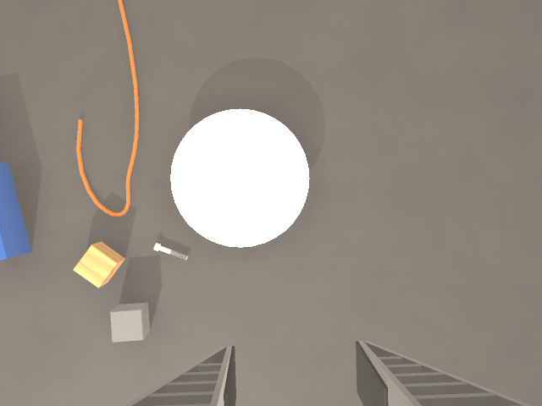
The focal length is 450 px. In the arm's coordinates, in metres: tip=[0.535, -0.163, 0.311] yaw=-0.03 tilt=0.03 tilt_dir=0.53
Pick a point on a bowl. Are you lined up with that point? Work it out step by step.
Bowl: at (240, 178)
Where the gripper would land: (263, 249)
Error right in the picture ≈ -0.022 m
Error up in the picture ≈ 0.075 m
Picture right, in the arm's axes = (cos(yaw), sin(yaw)) = (cos(-0.03), sin(-0.03)) = (1.000, -0.030)
Picture up, in the arm's axes = (-sin(yaw), cos(yaw)) = (0.030, 1.000)
Move = error right × picture right + error up × picture up = -0.022 × (1.000, -0.030) + 0.075 × (0.030, 1.000) = (-0.020, 0.076) m
Goal = tip + move = (0.535, -0.163) + (-0.020, 0.076) = (0.515, -0.087) m
Distance to move = √((-0.020)² + 0.076²) = 0.079 m
Lined up (within 0.02 m)? 0.079 ≥ 0.02, so no
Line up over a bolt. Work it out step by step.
Bolt: at (168, 251)
Where the gripper would land: (263, 249)
Error right in the picture ≈ -0.097 m
Error up in the picture ≈ 0.002 m
Picture right, in the arm's axes = (cos(yaw), sin(yaw)) = (cos(-0.03), sin(-0.03)) = (1.000, -0.030)
Picture up, in the arm's axes = (-sin(yaw), cos(yaw)) = (0.030, 1.000)
Move = error right × picture right + error up × picture up = -0.097 × (1.000, -0.030) + 0.002 × (0.030, 1.000) = (-0.097, 0.005) m
Goal = tip + move = (0.535, -0.163) + (-0.097, 0.005) = (0.438, -0.158) m
Distance to move = √((-0.097)² + 0.005²) = 0.097 m
Lined up to begin with (within 0.02 m)? 0.097 ≥ 0.02, so no
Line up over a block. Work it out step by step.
Block: at (129, 322)
Where the gripper would land: (263, 249)
Error right in the picture ≈ -0.132 m
Error up in the picture ≈ -0.062 m
Picture right, in the arm's axes = (cos(yaw), sin(yaw)) = (cos(-0.03), sin(-0.03)) = (1.000, -0.030)
Picture up, in the arm's axes = (-sin(yaw), cos(yaw)) = (0.030, 1.000)
Move = error right × picture right + error up × picture up = -0.132 × (1.000, -0.030) + (-0.062) × (0.030, 1.000) = (-0.134, -0.058) m
Goal = tip + move = (0.535, -0.163) + (-0.134, -0.058) = (0.401, -0.221) m
Distance to move = √((-0.134)² + (-0.058)²) = 0.146 m
Lined up to begin with (within 0.02 m)? 0.146 ≥ 0.02, so no
